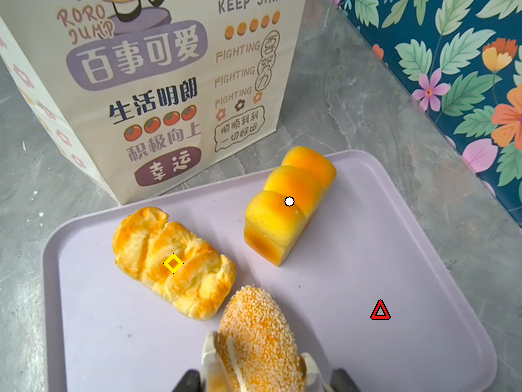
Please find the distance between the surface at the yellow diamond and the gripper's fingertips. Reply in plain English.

0.153 metres.

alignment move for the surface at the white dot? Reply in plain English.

Move the gripper 0.026 metres to the right and 0.006 metres up.

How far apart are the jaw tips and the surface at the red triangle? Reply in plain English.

0.223 metres from the fingertips.

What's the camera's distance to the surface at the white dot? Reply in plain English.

It's 0.233 metres away.

